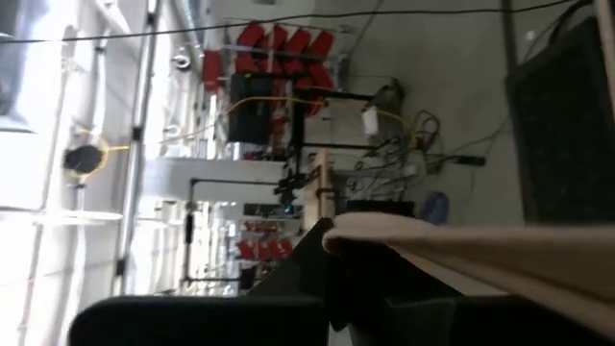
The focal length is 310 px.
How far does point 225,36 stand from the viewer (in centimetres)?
406.3

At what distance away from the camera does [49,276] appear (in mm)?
3016

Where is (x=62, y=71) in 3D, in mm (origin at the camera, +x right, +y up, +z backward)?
(-2267, 963, -2824)

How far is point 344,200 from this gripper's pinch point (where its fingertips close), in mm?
2543

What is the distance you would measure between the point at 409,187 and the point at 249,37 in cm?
284.7

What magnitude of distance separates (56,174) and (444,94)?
11.346 ft

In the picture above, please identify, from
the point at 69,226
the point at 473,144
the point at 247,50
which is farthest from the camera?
the point at 247,50

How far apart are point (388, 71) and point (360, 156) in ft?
2.977

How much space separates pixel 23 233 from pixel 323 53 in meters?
3.696

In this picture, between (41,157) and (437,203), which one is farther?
(41,157)

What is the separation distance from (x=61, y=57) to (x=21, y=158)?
97.8 cm

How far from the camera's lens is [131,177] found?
2.998 meters

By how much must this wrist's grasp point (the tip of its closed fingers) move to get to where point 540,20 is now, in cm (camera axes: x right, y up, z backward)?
(110.2, 76.9, -137.1)

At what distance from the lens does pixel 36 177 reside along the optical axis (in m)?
2.714

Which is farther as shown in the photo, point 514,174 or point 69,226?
point 69,226

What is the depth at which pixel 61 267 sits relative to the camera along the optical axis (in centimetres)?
314.5

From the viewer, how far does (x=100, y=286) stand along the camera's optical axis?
11.528ft

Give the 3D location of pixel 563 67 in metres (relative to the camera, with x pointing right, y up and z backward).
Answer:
(0.414, 0.177, -0.502)

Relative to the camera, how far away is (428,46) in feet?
7.983

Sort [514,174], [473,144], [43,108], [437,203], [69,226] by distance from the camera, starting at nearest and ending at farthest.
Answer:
[514,174] < [473,144] < [437,203] < [43,108] < [69,226]

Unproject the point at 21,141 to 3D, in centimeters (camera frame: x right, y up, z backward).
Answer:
(-238.5, 28.7, -254.7)

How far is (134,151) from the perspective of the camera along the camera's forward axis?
10.062ft

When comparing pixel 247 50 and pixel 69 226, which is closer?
pixel 69 226

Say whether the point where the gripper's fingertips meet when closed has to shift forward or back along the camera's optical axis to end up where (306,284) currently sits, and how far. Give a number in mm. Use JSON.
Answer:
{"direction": "back", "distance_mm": 50}

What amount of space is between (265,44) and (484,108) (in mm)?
3000

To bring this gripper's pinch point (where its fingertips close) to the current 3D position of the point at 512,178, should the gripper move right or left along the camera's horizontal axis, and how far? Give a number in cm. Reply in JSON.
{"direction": "right", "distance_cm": 102.9}

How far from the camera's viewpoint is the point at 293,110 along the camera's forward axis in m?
2.735
